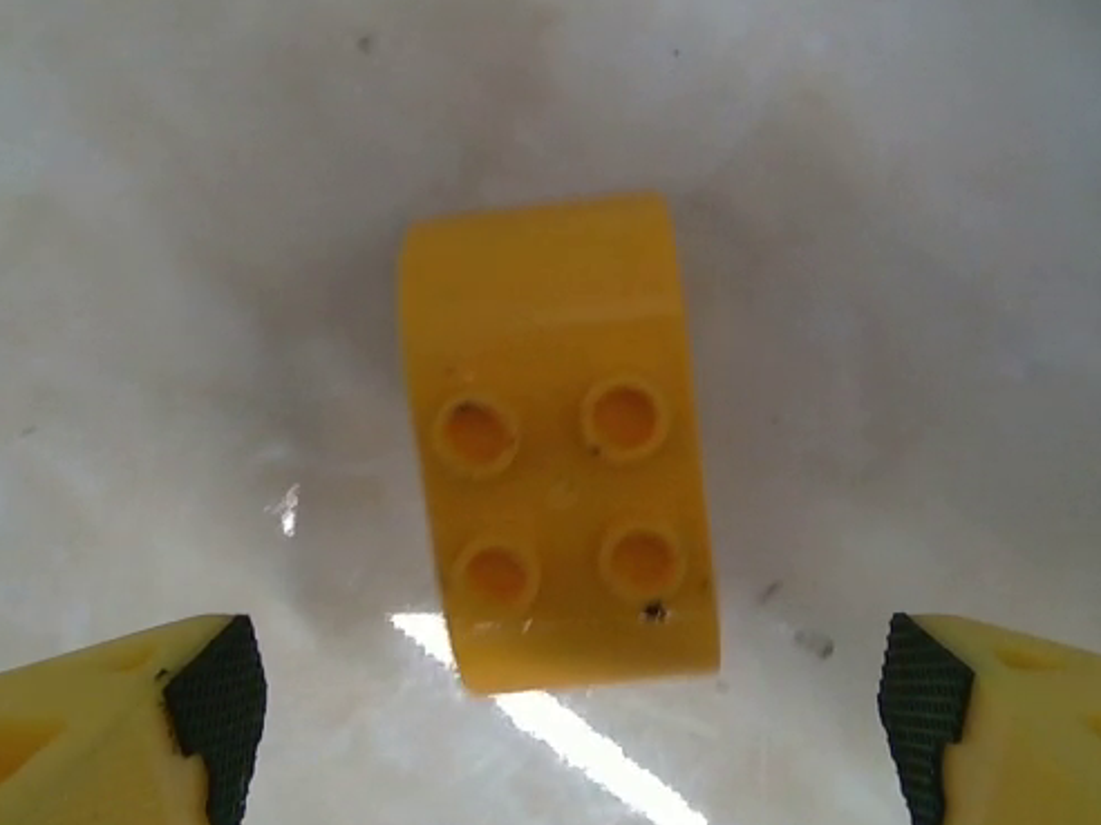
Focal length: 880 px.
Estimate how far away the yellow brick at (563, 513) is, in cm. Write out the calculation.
Real size ≈ 5.7 cm
Opposite edges: (531, 209), (581, 685)
Size in the image = √((581 − 531)² + (685 − 209)²) = 479 px
Distance from the camera = focal length × real size ÷ size in the image = 880 × 5.7 ÷ 479 = 10.5 cm
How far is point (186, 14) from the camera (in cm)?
11.2
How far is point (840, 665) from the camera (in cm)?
12.0
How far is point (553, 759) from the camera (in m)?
0.124
